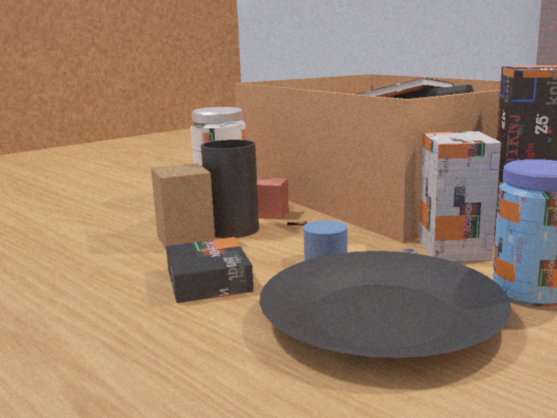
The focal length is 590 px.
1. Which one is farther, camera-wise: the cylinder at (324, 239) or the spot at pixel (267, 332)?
the cylinder at (324, 239)
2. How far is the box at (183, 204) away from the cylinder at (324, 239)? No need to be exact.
178 mm
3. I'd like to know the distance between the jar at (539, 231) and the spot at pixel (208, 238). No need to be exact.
377 mm
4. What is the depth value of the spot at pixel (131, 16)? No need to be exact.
1501 mm
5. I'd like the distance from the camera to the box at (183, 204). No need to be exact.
689 mm
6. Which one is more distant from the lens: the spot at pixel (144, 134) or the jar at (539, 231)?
the spot at pixel (144, 134)
